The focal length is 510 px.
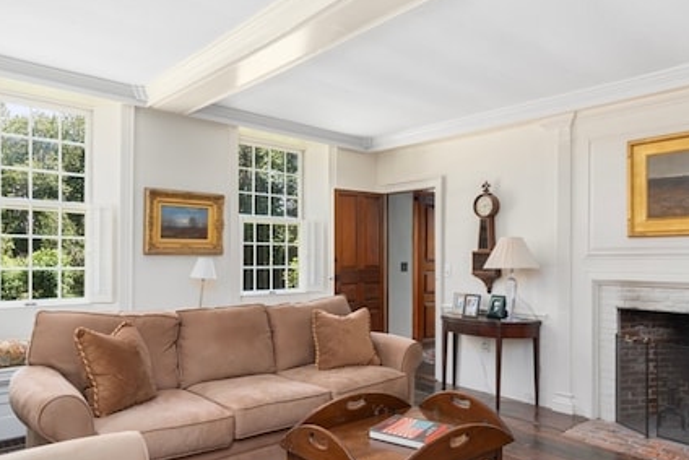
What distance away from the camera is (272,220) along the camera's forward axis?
5442 millimetres

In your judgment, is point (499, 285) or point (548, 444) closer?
point (548, 444)

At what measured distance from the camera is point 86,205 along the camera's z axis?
14.3 ft

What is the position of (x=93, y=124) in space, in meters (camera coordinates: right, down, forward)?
(-2.08, -0.87, 4.46)

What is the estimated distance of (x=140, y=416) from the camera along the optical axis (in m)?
2.40

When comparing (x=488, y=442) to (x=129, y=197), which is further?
(x=129, y=197)

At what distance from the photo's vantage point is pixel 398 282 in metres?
6.91

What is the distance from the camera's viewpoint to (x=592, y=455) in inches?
121

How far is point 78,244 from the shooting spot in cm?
435

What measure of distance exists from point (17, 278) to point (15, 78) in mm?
1472

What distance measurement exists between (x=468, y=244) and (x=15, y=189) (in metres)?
3.82

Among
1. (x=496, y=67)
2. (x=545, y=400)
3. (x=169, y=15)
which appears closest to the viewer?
(x=169, y=15)

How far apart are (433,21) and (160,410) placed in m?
2.46

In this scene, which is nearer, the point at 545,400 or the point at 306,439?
the point at 306,439

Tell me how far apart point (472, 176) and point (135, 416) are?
3594 millimetres

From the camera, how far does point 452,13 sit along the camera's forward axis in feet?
9.01

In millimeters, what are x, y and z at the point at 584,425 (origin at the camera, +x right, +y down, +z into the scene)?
(1781, 1450, 3660)

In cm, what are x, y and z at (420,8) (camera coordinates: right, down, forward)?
(40, -114, 272)

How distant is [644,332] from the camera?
3726mm

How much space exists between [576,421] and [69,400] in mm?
3380

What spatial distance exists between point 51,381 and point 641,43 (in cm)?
364

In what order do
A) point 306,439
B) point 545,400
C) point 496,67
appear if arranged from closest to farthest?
point 306,439
point 496,67
point 545,400

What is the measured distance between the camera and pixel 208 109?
4.58 metres
